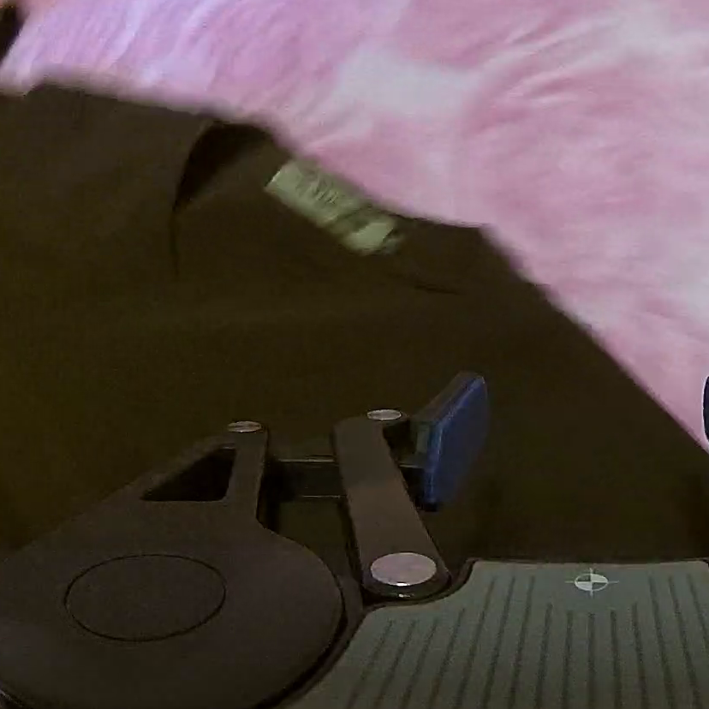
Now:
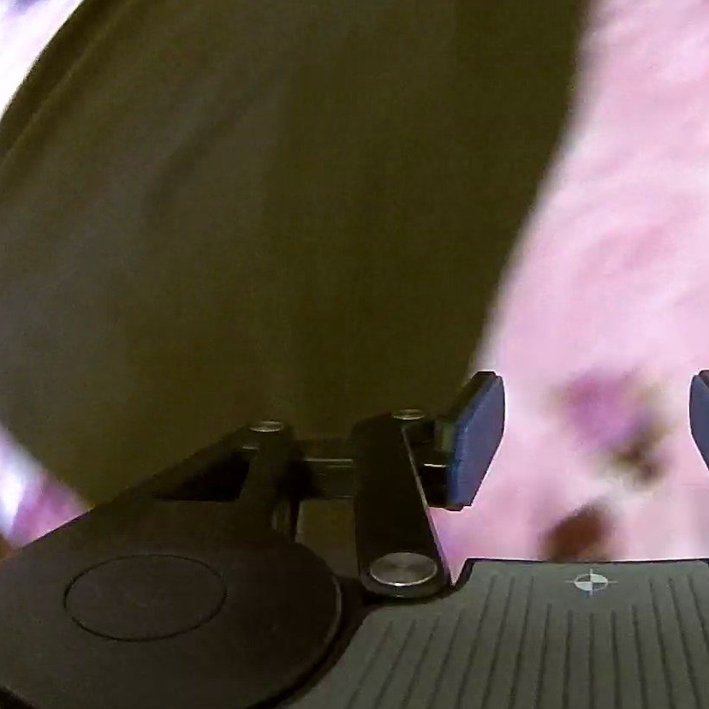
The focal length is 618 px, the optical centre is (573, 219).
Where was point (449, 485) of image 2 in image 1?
on the gripper
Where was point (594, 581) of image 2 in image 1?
on the gripper
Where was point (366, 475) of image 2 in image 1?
on the gripper
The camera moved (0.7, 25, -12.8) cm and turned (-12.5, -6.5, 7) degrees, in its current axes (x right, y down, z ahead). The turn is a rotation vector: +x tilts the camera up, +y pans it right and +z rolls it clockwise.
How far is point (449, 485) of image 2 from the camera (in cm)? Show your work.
In image 1: it moves with the camera, so can't triangulate
Depth ≈ 8.7 cm
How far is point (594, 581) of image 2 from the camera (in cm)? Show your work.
In image 1: it moves with the camera, so can't triangulate
Depth ≈ 5.3 cm
